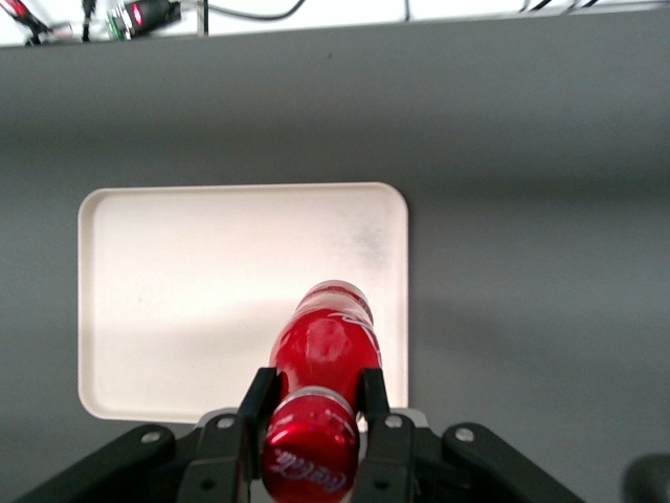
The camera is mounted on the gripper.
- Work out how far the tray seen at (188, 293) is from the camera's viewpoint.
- The camera is 44.9 cm from the tray seen at (188, 293).
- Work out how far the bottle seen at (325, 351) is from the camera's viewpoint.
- The camera is 14.6 cm from the bottle seen at (325, 351).
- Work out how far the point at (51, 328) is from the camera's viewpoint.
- The camera is 46.5 cm from the point at (51, 328).
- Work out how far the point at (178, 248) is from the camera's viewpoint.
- The camera is 45.1 cm from the point at (178, 248).
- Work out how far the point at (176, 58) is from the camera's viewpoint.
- The camera is 45.3 cm from the point at (176, 58).
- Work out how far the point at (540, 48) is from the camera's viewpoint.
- The camera is 41.8 cm from the point at (540, 48).
